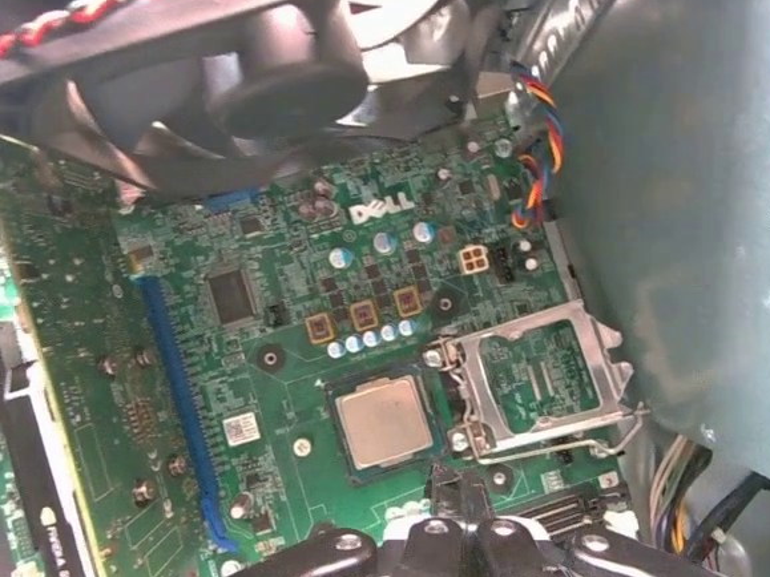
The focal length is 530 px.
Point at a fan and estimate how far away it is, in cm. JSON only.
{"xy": [343, 71], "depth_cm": 11.6}
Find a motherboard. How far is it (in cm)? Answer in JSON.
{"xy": [267, 356], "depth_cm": 21.7}
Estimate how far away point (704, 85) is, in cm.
11.1
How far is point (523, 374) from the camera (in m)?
0.222
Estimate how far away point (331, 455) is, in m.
0.217
